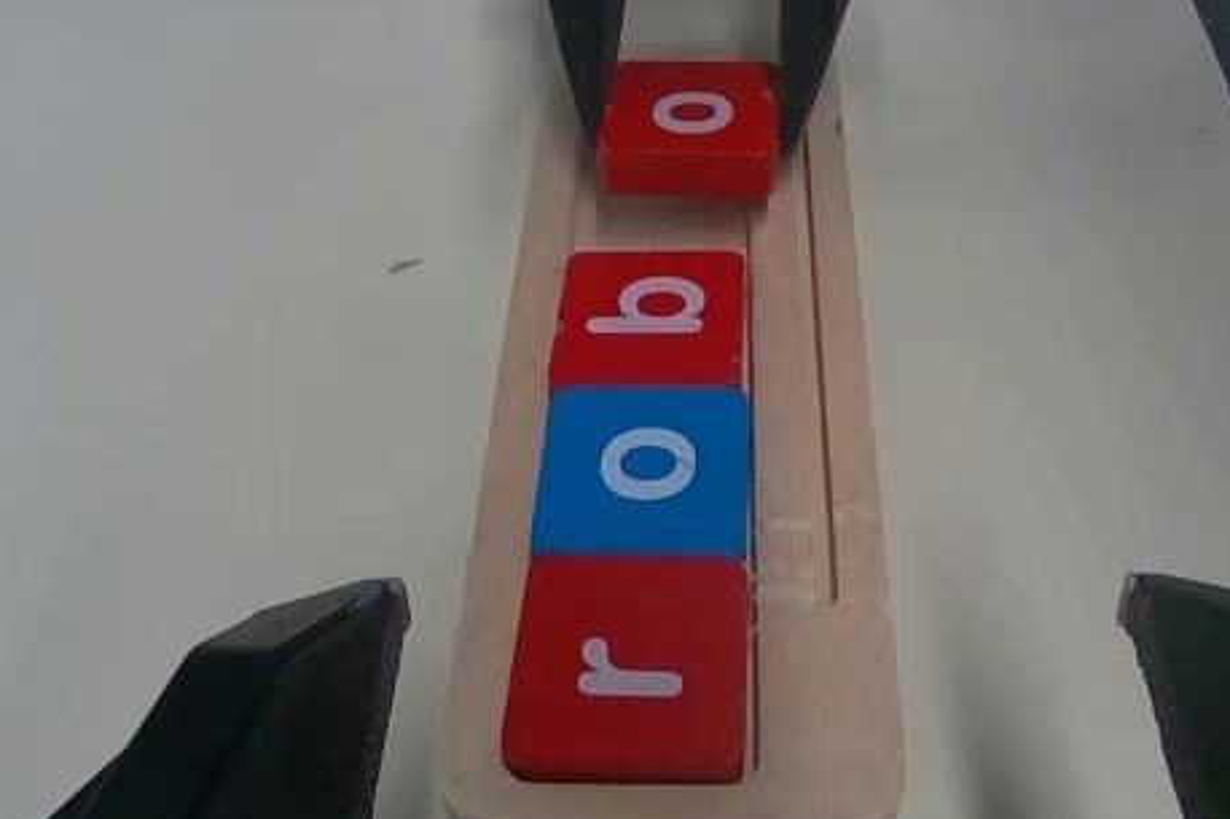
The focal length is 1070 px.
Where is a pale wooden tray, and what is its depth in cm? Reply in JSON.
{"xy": [828, 715], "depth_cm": 13.1}
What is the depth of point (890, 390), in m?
0.168
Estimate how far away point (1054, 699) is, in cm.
13.6
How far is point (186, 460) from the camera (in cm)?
16.9
